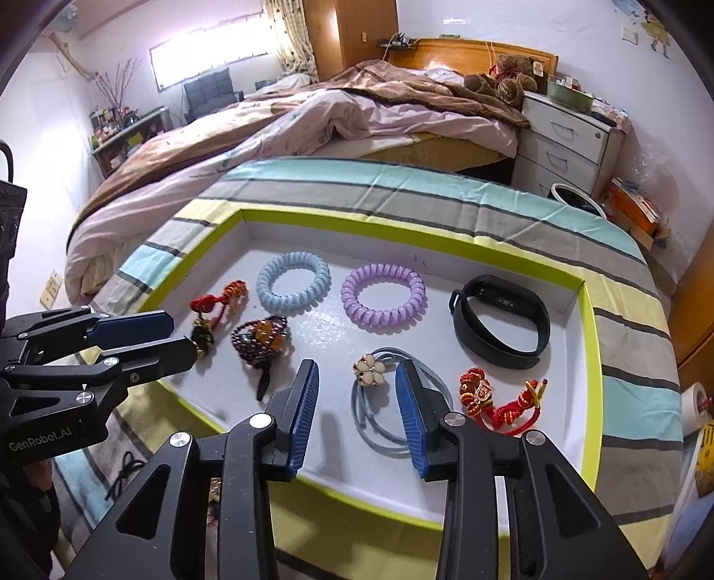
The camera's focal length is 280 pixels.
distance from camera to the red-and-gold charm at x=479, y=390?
Approximately 12.1 centimeters.
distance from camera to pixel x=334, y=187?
Approximately 28.3 centimeters.
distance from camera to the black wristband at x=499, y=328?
Approximately 15.3 centimeters.
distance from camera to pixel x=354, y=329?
Approximately 16.3 centimeters.
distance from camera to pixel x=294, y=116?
Approximately 56.7 centimeters.
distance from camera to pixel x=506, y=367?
Approximately 13.2 centimeters.
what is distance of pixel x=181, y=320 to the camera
Approximately 18.0 centimeters.
